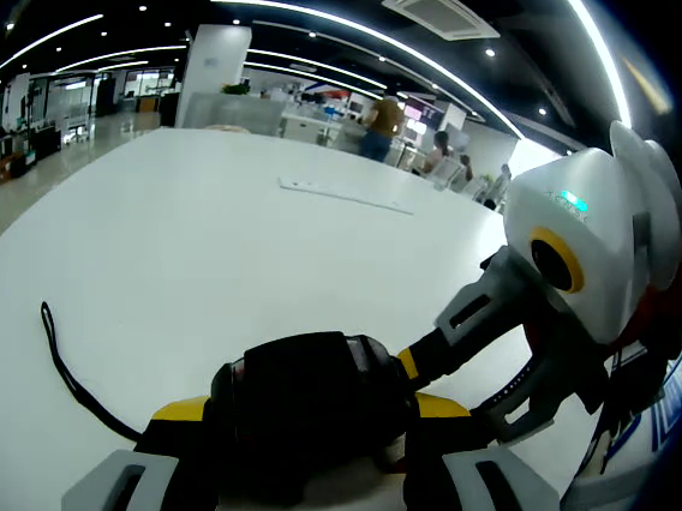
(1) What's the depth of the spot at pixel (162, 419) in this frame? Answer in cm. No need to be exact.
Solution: ~6 centimetres.
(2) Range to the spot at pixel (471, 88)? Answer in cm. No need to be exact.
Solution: ~379 centimetres.
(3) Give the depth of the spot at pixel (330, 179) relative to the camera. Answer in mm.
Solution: ~580 millimetres.
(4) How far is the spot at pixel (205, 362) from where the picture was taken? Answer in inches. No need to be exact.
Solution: ~5 inches.
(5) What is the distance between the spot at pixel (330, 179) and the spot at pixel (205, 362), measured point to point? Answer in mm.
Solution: ~512 millimetres.
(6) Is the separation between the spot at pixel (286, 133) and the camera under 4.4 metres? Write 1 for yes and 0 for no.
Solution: 1
